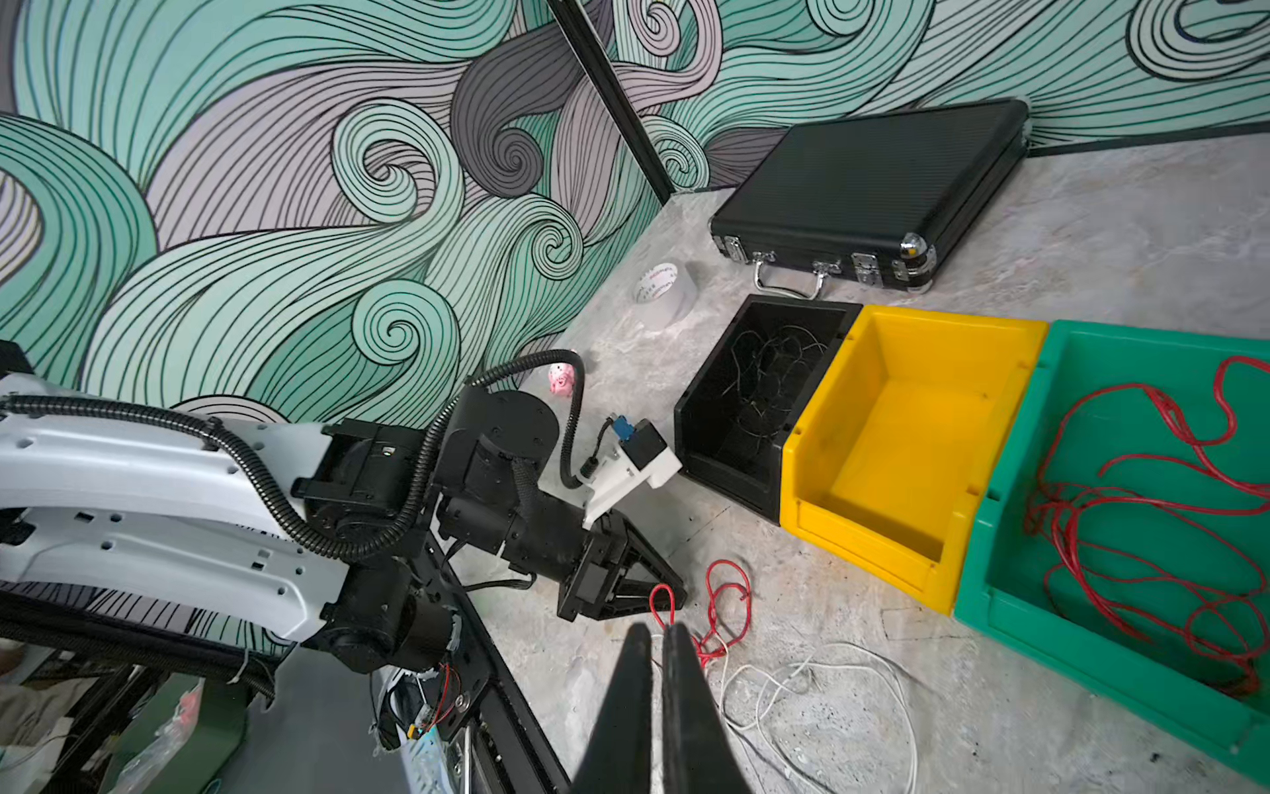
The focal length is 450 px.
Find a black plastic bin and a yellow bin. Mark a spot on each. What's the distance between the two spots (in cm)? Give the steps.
Black plastic bin: at (738, 409), depth ≈ 46.6 cm
Yellow bin: at (901, 428), depth ≈ 37.3 cm
Offset across the image ≈ 11.8 cm
Depth offset = 46.6 - 37.3 = 9.3 cm
Total distance = sqrt(offset across the image^2 + depth offset^2) = sqrt(11.8^2 + 9.3^2) = 15.0 cm
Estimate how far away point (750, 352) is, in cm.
46.3
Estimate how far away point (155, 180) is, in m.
0.503
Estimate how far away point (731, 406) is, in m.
0.459
